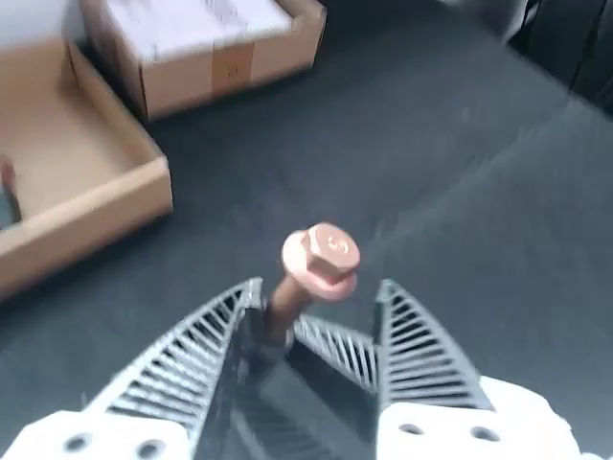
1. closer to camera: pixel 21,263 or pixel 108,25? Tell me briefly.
Pixel 21,263 is the nearer one.
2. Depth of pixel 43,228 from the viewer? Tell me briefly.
The depth is 230 millimeters.
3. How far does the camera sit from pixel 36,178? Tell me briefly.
Close to 273 millimeters.
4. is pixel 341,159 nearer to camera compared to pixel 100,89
No.
